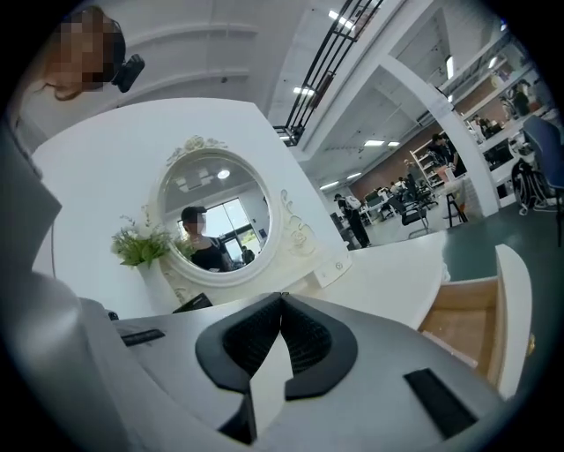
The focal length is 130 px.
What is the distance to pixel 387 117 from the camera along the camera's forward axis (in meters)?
2.243

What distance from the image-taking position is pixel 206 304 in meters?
0.287

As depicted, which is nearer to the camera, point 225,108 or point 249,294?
point 249,294

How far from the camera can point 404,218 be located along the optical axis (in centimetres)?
207.1

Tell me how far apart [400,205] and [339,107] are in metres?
2.201

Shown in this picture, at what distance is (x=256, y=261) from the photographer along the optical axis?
472mm

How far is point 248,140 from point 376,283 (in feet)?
2.667

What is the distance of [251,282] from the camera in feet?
1.466

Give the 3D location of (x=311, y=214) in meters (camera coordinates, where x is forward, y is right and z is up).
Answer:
(0.612, 0.133, 0.046)

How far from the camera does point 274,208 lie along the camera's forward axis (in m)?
0.545

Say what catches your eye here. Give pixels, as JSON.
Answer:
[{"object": "drawer", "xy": [475, 327]}]

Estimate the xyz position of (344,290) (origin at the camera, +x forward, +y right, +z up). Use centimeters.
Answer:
(34.0, 17.5, -18.7)

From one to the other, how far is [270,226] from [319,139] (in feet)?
8.715

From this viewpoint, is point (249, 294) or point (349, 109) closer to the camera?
point (249, 294)

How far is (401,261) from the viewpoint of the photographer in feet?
0.952

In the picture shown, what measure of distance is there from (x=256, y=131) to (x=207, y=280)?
79.9 centimetres

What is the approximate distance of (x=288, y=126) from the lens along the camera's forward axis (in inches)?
123.86

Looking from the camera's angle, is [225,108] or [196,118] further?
[225,108]
